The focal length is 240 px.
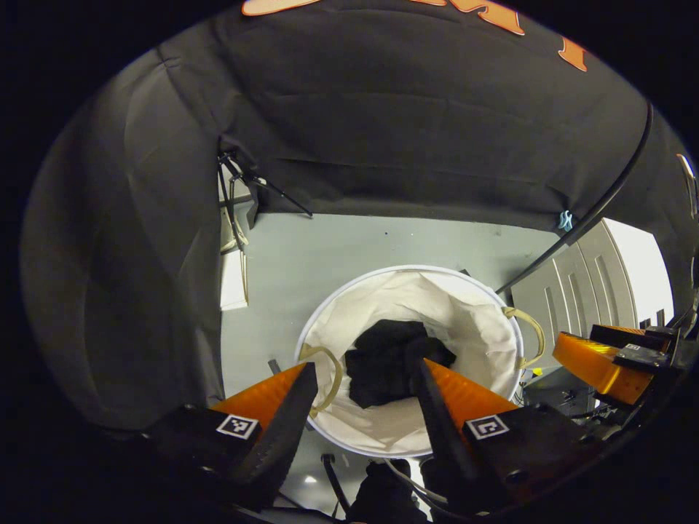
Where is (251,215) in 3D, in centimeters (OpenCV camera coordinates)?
(-47.6, -25.3, 103.8)

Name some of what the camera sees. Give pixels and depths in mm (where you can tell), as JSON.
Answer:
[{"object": "clothes", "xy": [390, 362]}, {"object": "hamper", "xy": [483, 321]}, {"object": "floor", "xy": [352, 244], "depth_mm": 1044}]

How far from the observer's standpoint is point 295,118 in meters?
0.620

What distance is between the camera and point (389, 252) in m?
1.025

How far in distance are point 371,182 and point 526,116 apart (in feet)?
2.261

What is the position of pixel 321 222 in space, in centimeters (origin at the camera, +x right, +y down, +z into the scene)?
(-13.6, -21.5, 109.3)

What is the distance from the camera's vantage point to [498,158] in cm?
65.8

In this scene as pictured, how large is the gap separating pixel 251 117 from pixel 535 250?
60.42 inches

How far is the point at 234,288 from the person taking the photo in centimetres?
87.8

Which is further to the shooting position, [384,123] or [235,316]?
[235,316]

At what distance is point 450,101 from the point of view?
1.624 feet

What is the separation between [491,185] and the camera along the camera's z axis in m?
0.797

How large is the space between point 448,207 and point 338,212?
53.6 centimetres

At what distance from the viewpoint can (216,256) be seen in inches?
33.22

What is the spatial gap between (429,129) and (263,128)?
568 mm

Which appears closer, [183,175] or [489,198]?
[183,175]

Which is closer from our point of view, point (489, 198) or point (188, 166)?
point (188, 166)

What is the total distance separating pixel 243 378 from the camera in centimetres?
71.9
